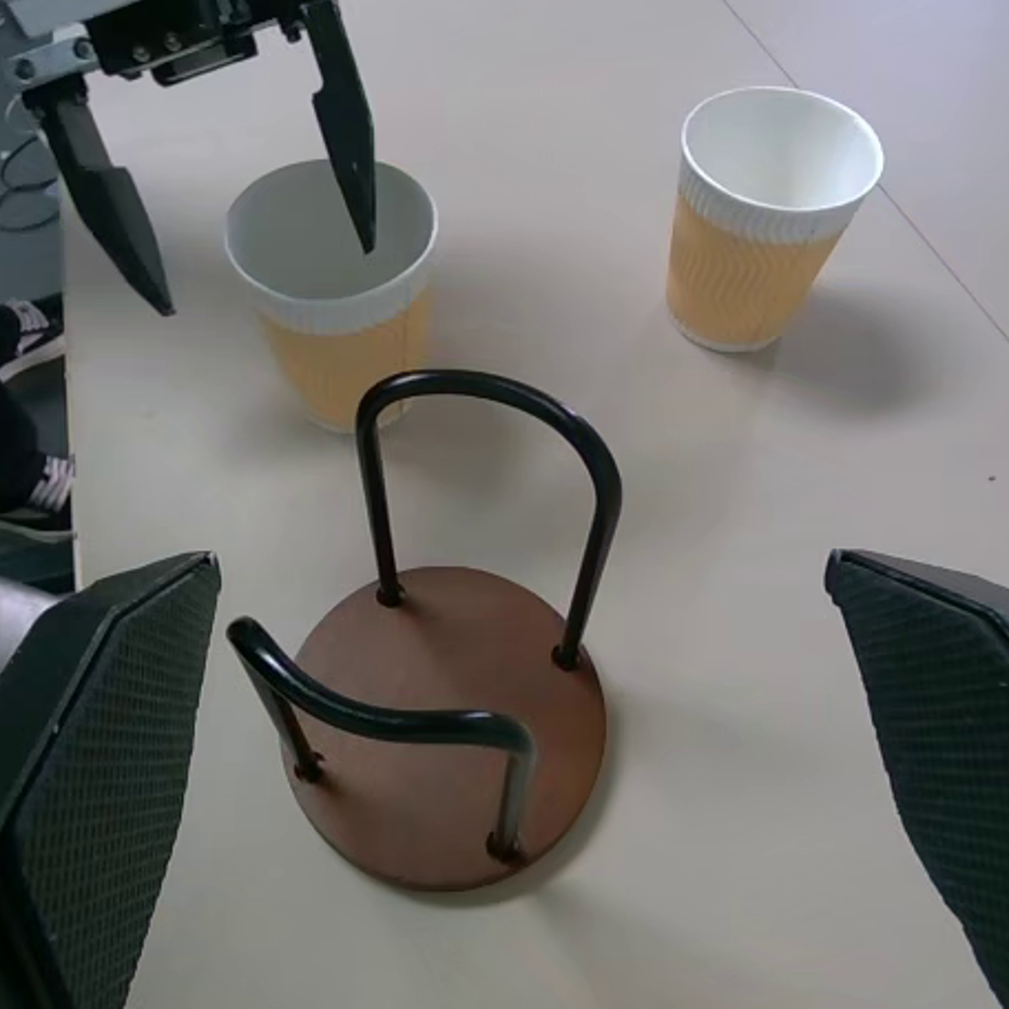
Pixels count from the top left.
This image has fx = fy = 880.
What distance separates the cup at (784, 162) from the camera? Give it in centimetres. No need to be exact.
Roughly 34 centimetres
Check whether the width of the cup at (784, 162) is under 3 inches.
Yes
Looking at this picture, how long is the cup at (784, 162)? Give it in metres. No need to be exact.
Roughly 0.10 metres
